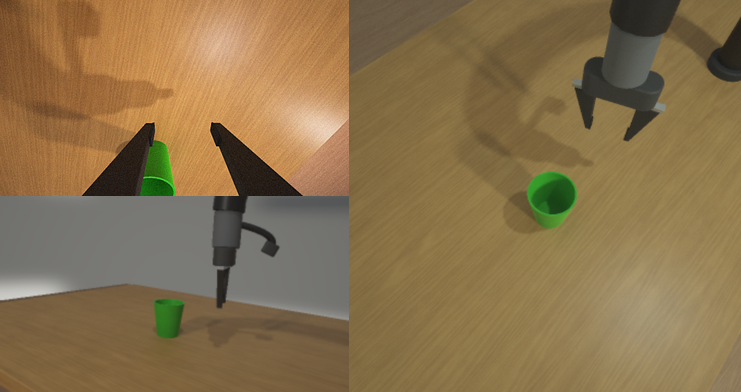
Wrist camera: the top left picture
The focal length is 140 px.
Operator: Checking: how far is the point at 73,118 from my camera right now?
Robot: 0.230 meters.
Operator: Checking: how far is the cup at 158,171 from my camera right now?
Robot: 0.190 meters.
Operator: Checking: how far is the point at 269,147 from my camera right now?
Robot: 0.279 meters.
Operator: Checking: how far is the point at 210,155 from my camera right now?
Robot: 0.280 meters.
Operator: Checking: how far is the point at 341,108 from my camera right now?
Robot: 0.247 meters.
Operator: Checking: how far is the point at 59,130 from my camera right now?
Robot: 0.239 meters.
